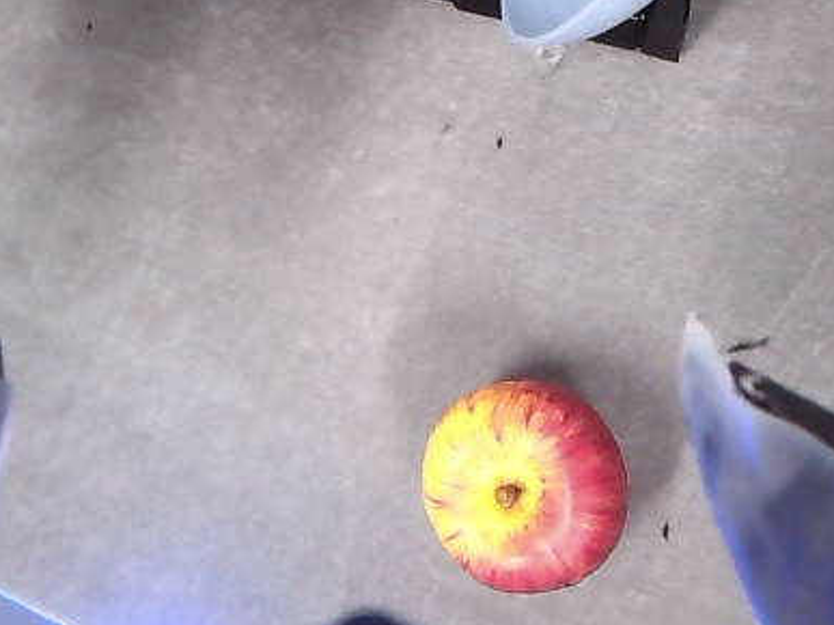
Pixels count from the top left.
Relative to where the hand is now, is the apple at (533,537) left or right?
For the apple at (533,537), it's right.
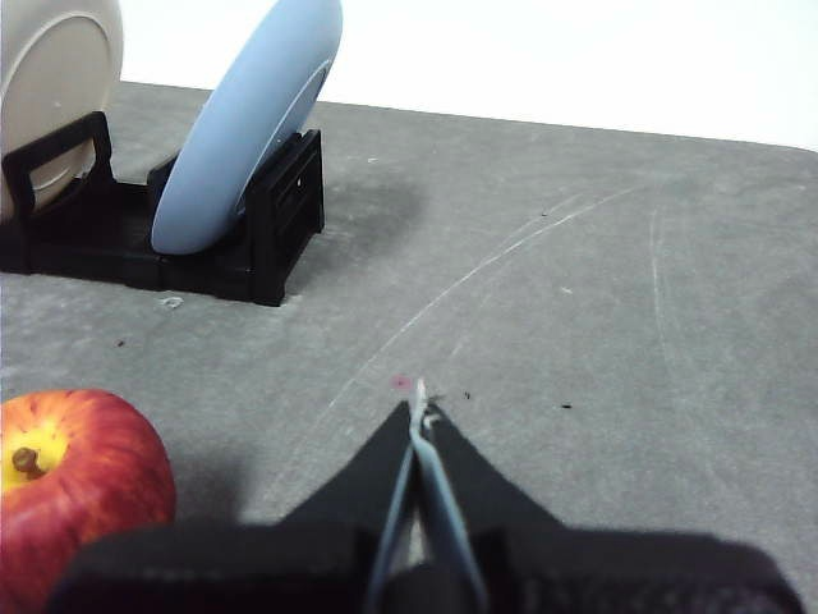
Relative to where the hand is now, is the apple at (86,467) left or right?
For the apple at (86,467), it's left.
